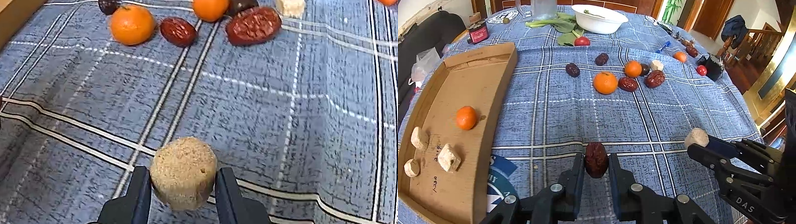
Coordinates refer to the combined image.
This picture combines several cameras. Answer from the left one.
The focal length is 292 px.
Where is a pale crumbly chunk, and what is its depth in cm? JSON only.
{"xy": [183, 173], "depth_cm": 11.0}
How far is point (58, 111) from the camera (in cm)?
20.7
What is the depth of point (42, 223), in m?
0.153
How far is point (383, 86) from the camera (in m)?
0.178
